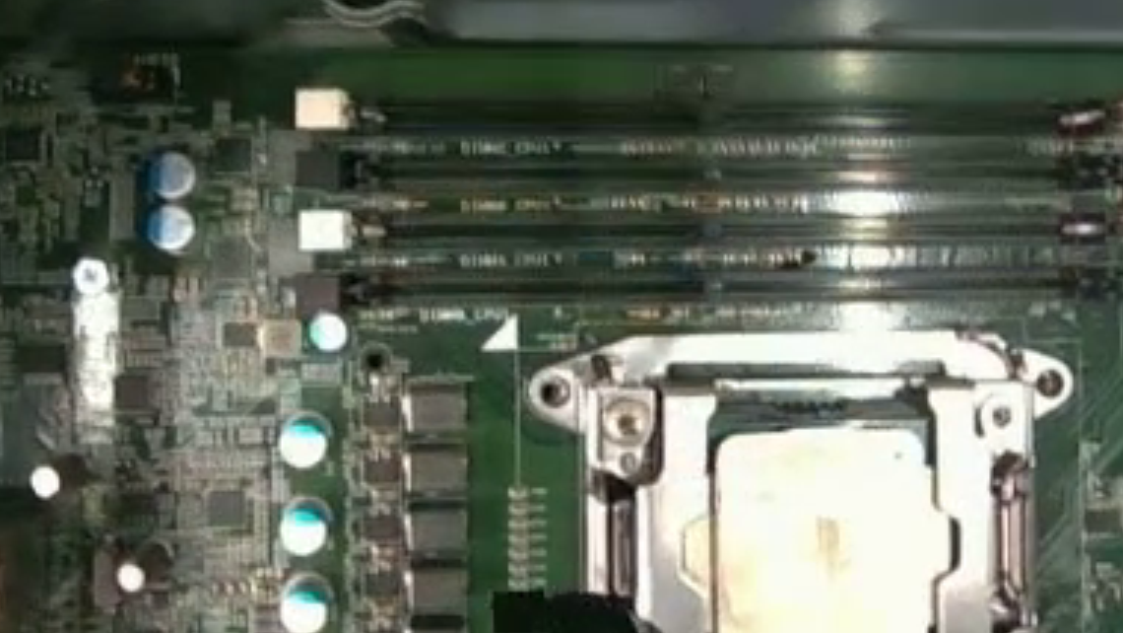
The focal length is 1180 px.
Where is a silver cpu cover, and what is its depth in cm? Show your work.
Pixel: (811, 501)
Endpoints: (586, 543), (1032, 535)
Size in the image = sqrt((1032 - 586)^2 + (543 - 535)^2) = 446 px
True size ≈ 8.2 cm
Distance from the camera = focal length * true size / size in the image = 1180 * 8.2 / 446 = 21.7 cm
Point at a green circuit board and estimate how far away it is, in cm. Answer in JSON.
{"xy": [527, 211], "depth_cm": 21.3}
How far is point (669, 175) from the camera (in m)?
0.215
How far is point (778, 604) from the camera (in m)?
0.207
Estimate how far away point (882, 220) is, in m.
0.217
